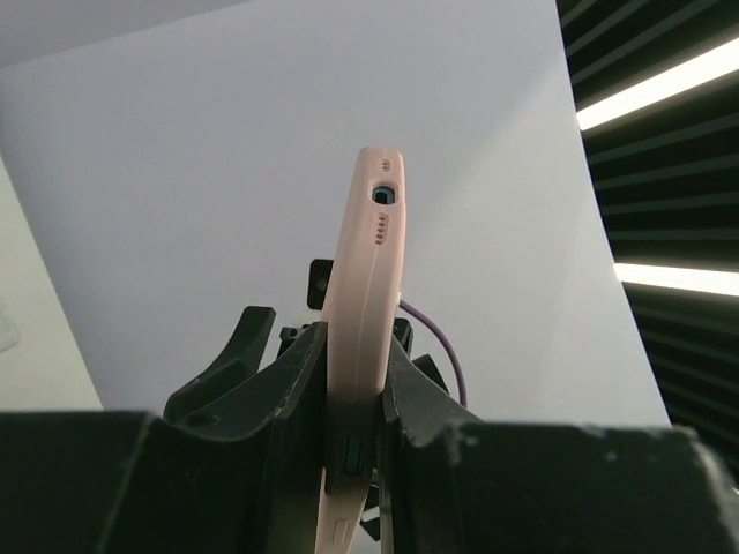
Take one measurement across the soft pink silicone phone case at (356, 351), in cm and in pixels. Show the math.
Actual size ~ 1.2 cm
Edges: (328, 347), (387, 356)
Apparent size = sqrt((387 - 328)**2 + (356 - 347)**2) = 60 px
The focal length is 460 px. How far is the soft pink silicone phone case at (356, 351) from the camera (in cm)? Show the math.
Depth = focal length * actual size / apparent size = 460 * 1.2 / 60 = 9.2 cm
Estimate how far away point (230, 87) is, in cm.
72.4
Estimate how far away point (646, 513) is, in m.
0.03
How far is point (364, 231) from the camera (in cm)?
9.6
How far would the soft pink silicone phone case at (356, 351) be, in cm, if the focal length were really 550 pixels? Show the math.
Depth = focal length * actual size / apparent size = 550 * 1.2 / 60 = 11.0 cm
